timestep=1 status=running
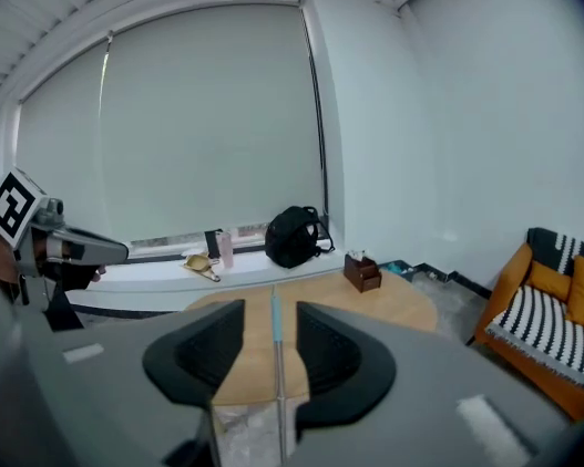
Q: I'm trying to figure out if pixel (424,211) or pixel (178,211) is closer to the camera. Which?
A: pixel (178,211)
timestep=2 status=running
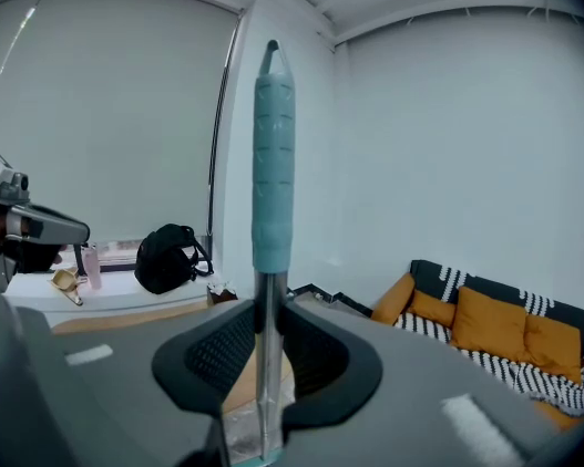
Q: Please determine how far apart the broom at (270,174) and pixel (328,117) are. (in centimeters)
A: 164.8 cm
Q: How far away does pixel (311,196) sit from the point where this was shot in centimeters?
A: 139.5 cm
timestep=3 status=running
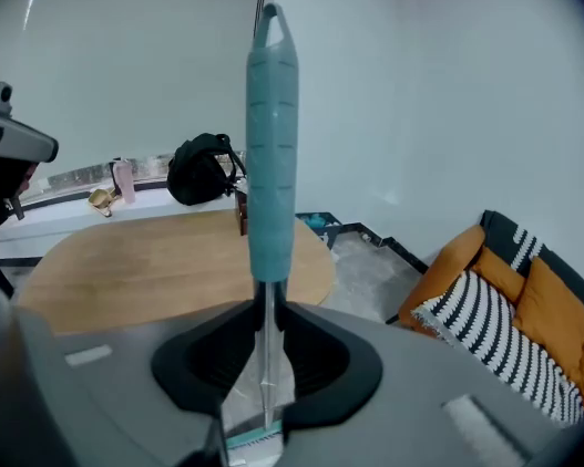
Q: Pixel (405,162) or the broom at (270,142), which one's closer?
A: the broom at (270,142)
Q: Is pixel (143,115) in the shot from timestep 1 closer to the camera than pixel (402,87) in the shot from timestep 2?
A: yes
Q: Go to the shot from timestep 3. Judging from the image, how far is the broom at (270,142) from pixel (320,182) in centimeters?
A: 105.5 cm
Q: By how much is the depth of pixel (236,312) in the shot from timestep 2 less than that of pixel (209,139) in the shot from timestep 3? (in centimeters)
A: 62.8 cm
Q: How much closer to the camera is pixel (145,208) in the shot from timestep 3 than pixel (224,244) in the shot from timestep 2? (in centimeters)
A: 28.0 cm
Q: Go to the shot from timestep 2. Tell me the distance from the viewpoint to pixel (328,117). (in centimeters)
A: 132.8 cm
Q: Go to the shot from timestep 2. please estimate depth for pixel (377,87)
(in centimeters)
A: 108.9 cm
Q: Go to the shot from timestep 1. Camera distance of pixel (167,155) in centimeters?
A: 87.8 cm
